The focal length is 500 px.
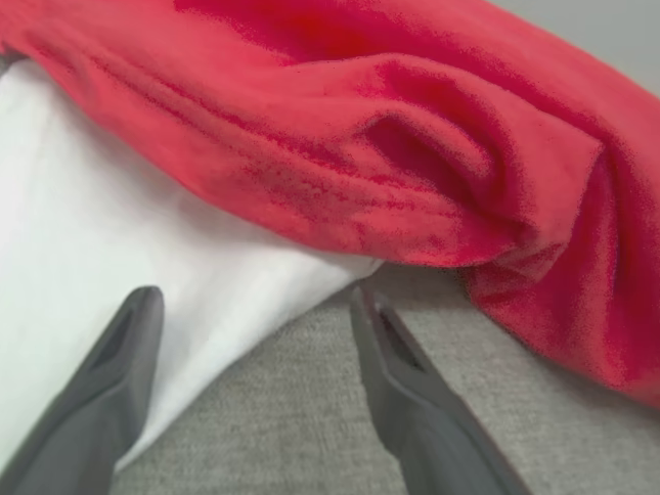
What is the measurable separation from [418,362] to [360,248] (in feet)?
0.120

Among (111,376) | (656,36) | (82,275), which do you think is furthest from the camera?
(656,36)

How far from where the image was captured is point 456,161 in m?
0.113

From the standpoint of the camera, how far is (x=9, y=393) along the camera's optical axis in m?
0.090

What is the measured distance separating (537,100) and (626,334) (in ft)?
0.201

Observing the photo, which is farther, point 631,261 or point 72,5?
point 72,5

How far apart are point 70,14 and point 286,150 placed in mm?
90

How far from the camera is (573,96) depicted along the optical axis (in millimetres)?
125

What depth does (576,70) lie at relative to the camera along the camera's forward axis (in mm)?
146

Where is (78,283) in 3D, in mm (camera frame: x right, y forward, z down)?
(-58, 110, 8)

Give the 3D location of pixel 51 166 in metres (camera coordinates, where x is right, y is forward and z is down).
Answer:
(-0.074, 0.126, -0.022)

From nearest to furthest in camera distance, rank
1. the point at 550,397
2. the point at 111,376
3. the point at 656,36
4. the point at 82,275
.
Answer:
the point at 111,376 → the point at 82,275 → the point at 550,397 → the point at 656,36

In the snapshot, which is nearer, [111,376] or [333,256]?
[111,376]

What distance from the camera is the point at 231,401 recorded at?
10.5 centimetres

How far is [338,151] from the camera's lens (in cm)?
11.0

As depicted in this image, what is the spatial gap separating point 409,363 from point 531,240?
0.049 metres

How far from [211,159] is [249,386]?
5.3cm

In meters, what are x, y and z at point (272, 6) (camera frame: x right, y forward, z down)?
(-0.019, 0.169, -0.080)

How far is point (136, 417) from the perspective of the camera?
0.078 metres

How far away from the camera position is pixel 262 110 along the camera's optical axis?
112 mm

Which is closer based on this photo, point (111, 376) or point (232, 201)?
point (111, 376)

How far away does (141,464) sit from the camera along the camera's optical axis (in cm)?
9.0

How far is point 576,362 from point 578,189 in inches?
1.81
